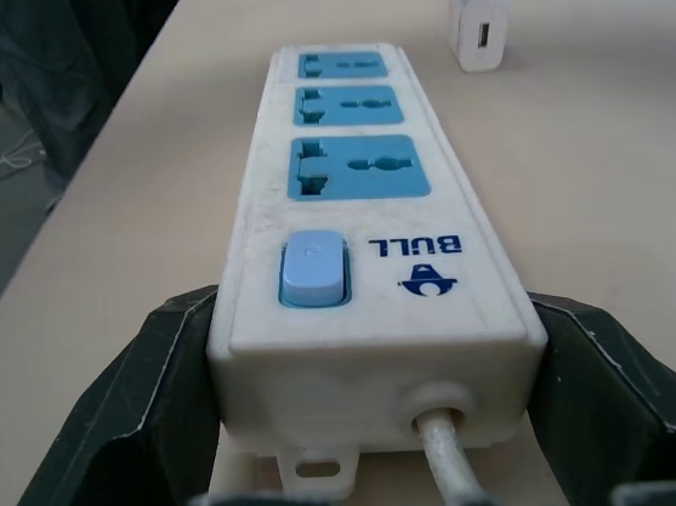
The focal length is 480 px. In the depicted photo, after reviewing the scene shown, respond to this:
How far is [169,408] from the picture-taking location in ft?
0.204

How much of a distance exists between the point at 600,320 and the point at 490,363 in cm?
1.8

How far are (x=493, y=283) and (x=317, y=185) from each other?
0.048 m

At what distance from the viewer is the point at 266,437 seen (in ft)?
0.273

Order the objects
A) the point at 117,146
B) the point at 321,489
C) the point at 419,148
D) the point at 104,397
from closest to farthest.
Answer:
1. the point at 104,397
2. the point at 321,489
3. the point at 419,148
4. the point at 117,146

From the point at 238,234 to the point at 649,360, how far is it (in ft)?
0.239

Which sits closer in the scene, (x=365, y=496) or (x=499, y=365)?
(x=499, y=365)

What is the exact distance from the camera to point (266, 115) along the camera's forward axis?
0.145 metres

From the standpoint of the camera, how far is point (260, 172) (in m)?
0.118

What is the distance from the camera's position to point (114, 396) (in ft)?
0.201

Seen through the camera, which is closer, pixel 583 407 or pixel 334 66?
pixel 583 407

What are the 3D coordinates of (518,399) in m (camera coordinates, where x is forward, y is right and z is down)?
(0.081, 0.031, 0.025)

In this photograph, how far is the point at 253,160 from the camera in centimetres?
12.4

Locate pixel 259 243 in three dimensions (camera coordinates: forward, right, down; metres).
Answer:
(0.094, -0.015, -0.002)

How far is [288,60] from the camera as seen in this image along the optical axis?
18.5 centimetres

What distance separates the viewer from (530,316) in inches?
3.07

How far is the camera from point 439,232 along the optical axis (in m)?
0.096

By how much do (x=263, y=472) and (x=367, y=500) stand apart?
0.022 metres

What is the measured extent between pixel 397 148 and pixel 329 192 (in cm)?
2.7

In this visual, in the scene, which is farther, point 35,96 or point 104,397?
point 35,96

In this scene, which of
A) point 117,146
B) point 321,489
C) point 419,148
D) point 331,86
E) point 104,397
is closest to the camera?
point 104,397

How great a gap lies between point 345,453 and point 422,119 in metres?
0.096

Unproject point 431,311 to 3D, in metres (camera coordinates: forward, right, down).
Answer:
(0.079, 0.015, 0.009)
